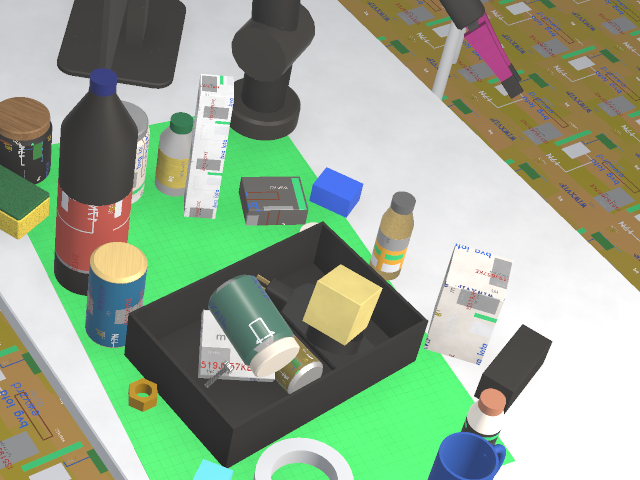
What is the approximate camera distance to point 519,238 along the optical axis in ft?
6.40

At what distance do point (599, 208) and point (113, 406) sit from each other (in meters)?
1.95

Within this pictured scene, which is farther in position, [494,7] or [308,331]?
[494,7]

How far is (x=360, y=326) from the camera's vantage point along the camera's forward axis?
1.70m

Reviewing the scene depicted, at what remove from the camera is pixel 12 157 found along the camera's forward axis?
5.953 ft

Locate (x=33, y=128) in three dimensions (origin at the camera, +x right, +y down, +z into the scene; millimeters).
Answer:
(-366, -142, 1800)

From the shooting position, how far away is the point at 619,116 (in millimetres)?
3614

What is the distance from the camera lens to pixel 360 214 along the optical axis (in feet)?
6.34

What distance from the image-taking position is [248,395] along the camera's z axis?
167.0 centimetres

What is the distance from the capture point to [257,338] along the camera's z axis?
1.59 meters

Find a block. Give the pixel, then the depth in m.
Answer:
[515, 364], 1.720 m

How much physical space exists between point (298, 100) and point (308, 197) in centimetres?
17.0

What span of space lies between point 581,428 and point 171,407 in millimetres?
501

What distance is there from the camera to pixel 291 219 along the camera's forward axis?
1.89 m

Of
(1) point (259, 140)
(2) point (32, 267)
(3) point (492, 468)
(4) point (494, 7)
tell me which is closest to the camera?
(3) point (492, 468)

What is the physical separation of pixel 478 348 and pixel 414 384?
0.09m

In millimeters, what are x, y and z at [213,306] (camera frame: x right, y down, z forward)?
(-123, 77, 1625)

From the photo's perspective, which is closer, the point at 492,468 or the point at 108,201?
the point at 492,468
